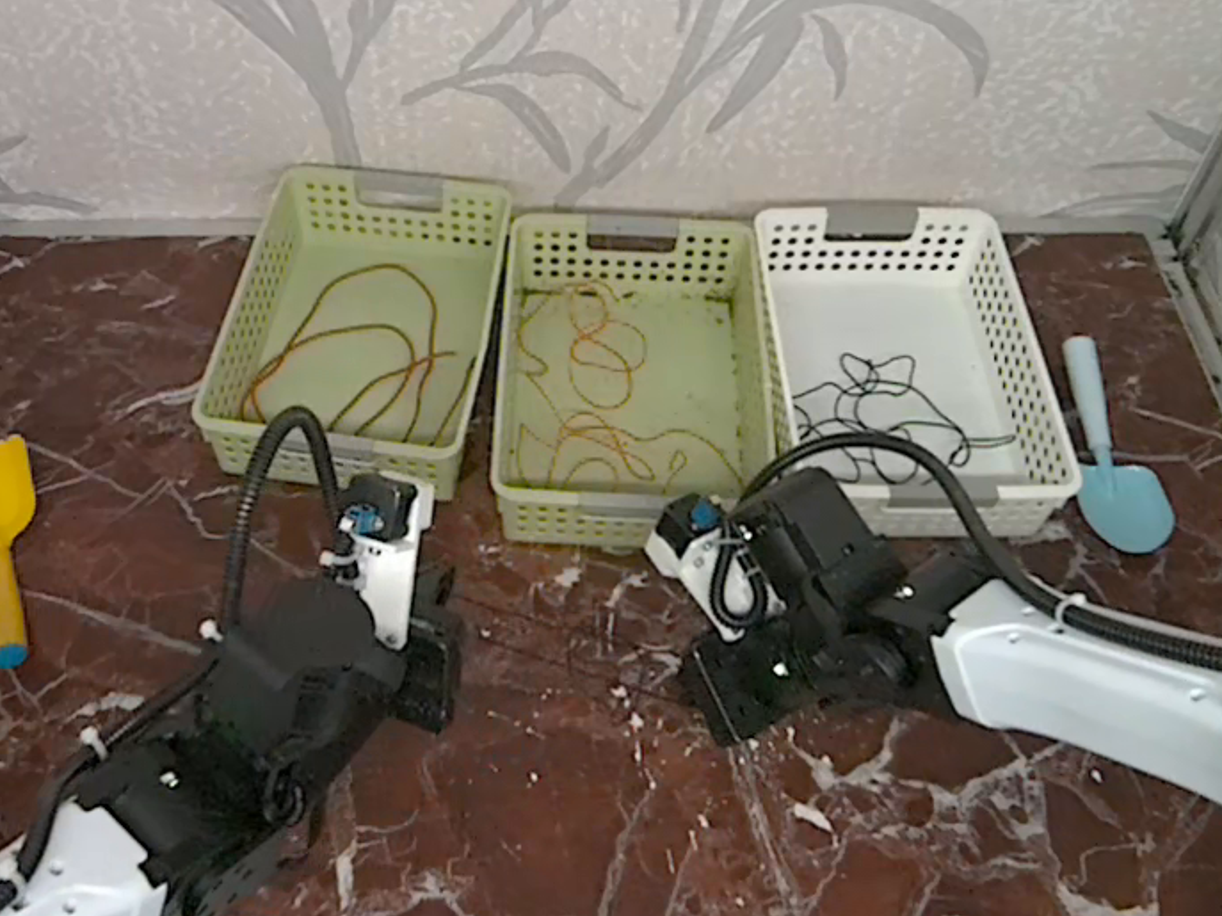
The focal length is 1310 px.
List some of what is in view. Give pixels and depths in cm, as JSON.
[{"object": "thick red cable", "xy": [251, 401], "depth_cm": 109.6}, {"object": "orange cable", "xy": [584, 354], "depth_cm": 114.1}]
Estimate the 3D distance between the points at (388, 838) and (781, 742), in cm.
28.1
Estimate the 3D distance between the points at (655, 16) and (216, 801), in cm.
74.7
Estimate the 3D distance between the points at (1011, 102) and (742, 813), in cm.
68.1
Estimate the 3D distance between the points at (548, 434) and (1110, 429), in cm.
46.6
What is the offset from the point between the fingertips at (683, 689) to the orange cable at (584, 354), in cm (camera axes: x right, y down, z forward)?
-5.5, -22.9, 23.9
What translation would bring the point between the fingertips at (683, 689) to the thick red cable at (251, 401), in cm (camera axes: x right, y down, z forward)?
-33.6, -19.0, 19.4
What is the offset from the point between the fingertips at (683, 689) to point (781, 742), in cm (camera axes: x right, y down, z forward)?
7.1, 4.3, 2.0
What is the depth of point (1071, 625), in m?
0.594
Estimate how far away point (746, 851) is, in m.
0.872
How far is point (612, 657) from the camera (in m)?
0.966
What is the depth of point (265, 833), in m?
0.611
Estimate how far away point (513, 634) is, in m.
0.975
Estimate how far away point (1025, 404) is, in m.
1.054
